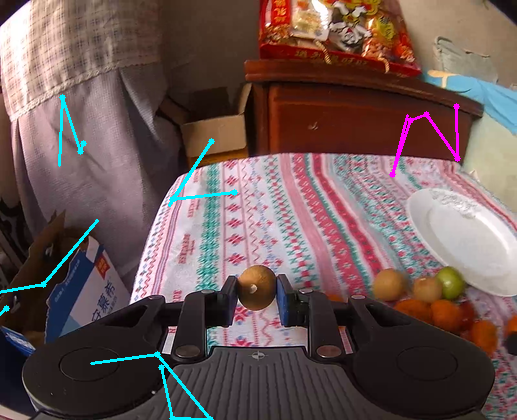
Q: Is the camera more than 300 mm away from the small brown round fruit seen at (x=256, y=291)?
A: Nope
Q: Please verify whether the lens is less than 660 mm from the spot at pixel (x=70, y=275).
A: Yep
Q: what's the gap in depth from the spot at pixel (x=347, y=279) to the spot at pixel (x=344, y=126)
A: About 137 mm
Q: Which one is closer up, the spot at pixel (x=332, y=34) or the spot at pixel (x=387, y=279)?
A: The spot at pixel (x=387, y=279)
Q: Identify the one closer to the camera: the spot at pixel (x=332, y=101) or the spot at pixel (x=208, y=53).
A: The spot at pixel (x=332, y=101)
